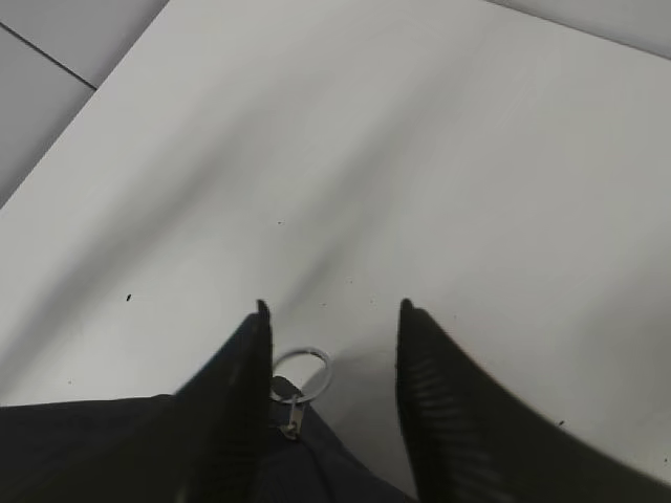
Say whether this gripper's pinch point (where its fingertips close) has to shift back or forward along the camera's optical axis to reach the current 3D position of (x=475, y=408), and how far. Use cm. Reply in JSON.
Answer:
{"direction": "back", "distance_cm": 4.4}

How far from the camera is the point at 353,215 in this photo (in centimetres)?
35.3

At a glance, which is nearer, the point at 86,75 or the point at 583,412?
the point at 583,412

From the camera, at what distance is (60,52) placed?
0.616 metres

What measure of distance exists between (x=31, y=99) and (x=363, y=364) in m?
0.558

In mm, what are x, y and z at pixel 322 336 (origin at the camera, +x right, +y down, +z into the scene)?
(-10, 67, 327)

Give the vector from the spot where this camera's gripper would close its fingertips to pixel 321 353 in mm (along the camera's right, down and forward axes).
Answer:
(-9, 50, 198)

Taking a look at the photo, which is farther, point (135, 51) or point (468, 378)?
point (135, 51)

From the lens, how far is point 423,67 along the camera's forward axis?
0.371 metres

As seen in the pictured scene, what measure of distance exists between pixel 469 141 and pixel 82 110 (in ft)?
1.779

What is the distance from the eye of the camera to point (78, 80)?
646 mm

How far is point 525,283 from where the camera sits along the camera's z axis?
0.271 metres

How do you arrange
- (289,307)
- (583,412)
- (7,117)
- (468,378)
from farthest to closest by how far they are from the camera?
(7,117), (289,307), (583,412), (468,378)

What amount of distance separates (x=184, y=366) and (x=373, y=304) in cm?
16.4

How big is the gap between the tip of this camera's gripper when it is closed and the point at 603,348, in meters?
0.174

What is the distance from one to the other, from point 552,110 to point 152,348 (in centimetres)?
33.7

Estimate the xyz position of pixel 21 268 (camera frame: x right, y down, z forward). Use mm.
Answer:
(-359, 41, 589)

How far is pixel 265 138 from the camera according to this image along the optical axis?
0.440 metres

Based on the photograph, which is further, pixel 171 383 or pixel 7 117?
pixel 7 117

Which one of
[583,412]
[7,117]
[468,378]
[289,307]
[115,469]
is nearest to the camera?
[115,469]

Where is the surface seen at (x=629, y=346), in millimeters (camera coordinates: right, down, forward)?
(132, 52, 235)

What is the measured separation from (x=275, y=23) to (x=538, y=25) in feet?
0.875

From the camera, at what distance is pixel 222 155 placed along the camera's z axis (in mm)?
465

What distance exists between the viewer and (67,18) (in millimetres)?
600

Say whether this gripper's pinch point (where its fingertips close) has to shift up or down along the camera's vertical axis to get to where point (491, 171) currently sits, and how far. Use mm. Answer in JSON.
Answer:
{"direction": "up", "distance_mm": 62}

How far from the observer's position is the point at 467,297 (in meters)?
0.285

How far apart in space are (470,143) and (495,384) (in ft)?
0.846
